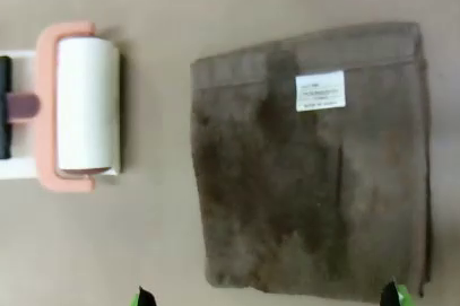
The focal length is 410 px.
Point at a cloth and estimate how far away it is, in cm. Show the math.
Location: (310, 168)
Edges: (304, 34), (321, 296)
Span in the image = √((321 - 304)² + (296 - 34)²) = 263 px
Real span ≈ 16.8 cm
Depth = focal length · real span / span in the image = 410 · 16.8 / 263 = 26.2 cm
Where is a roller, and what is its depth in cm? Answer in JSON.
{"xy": [86, 104], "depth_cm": 29.1}
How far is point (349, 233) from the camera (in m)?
0.24
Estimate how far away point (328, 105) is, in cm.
24.5
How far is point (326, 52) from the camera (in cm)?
24.4
